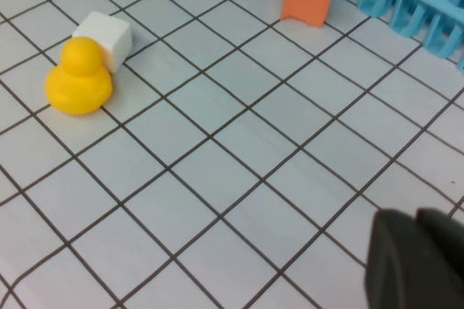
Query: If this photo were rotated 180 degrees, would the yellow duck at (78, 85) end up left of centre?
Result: No.
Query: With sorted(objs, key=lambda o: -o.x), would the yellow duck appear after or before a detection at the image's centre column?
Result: After.
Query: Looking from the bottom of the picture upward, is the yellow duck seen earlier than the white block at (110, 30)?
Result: Yes.
